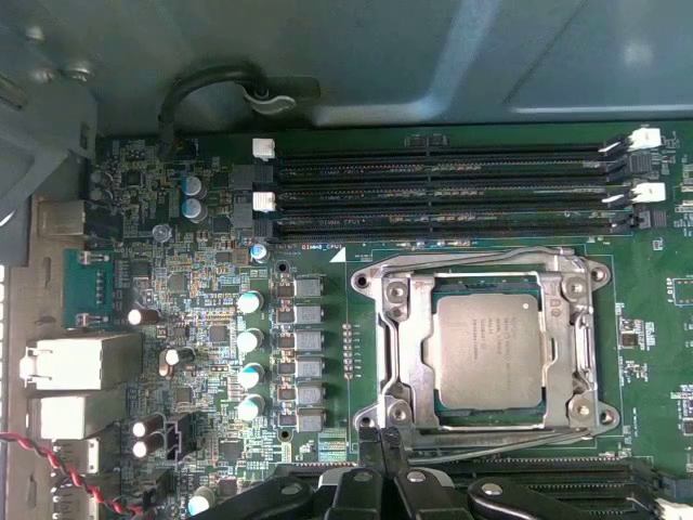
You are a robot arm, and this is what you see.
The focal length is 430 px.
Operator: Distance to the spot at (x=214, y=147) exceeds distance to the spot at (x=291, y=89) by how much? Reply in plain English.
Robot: Roughly 25 millimeters.
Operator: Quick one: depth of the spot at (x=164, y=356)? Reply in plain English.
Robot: 169 millimeters.
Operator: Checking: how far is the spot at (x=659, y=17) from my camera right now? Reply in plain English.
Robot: About 113 millimeters from the camera.
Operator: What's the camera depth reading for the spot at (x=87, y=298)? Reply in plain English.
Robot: The depth is 168 millimeters.
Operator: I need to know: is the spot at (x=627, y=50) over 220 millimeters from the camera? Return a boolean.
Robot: false
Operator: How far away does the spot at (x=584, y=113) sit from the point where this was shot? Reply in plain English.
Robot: It's roughly 169 millimeters from the lens.
